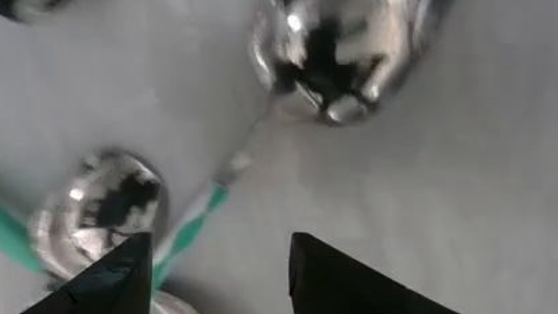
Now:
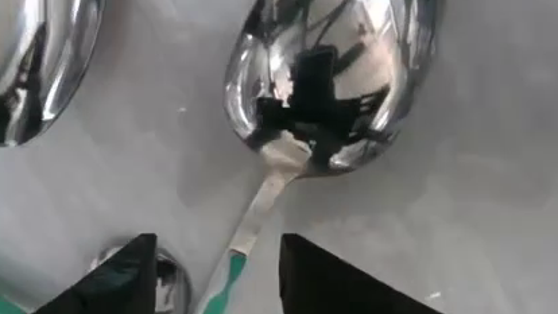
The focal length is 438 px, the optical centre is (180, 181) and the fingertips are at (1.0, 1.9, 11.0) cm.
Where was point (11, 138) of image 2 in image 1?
[23, 14]
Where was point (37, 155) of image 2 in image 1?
[39, 42]
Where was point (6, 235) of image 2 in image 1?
out of view
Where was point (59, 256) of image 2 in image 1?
[45, 156]
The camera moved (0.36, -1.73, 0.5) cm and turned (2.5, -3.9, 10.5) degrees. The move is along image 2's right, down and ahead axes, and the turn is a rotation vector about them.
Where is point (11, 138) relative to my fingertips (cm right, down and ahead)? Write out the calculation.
Same point in image 1: (23, 14)
Lens distortion: small
Corrected for the turn = (23, 14) rotated by (-2.5, 3.9, -10.5) degrees = (33, 66)
Disparity in y = 66 - 138 = -72 px
Pixels from centre = 66 - 181 = -115 px
Depth = (focal length * move down - pixels from centre * move ahead) / disparity = (438 * (-1.73) - (-115) * 0.5) / (-72) = (-757.74 - (-57.5)) / (-72) = -700.24 / (-72) = 9.7 cm
Right of the camera = (x - centre x) * depth / focal length = (11 - 180) * 9.7 / 438 = -3.7 cm
Down from the camera = (y - centre y) * depth / focal length = (138 - 181) * 9.7 / 438 = -1.0 cm
Offset = (right, down, depth) - fingertips = (-3.7, -1.0, 9.7) - (1.0, 1.9, 11.0) = (-4.7, -2.9, -1.3) cm
Would the fingertips close on that exact spot? no
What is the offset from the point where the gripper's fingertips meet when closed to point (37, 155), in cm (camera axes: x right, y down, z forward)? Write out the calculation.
Same point in image 1: (39, 42)
Lens distortion: small
Corrected for the turn = (39, 42) rotated by (-2.5, 3.9, -10.5) degrees = (52, 90)
Disparity in y = 90 - 155 = -65 px
Pixels from centre = 90 - 181 = -91 px
Depth = (focal length * move down - pixels from centre * move ahead) / disparity = (438 * (-1.73) - (-91) * 0.5) / (-65) = (-757.74 - (-45.5)) / (-65) = -712.24 / (-65) = 11.0 cm
Right of the camera = (x - centre x) * depth / focal length = (37 - 180) * 11.0 / 438 = -3.6 cm
Down from the camera = (y - centre y) * depth / focal length = (155 - 181) * 11.0 / 438 = -0.7 cm
Offset = (right, down, depth) - fingertips = (-3.6, -0.7, 11.0) - (1.0, 1.9, 11.0) = (-4.6, -2.6, 0.0) cm
Would the fingertips close on that exact spot? no
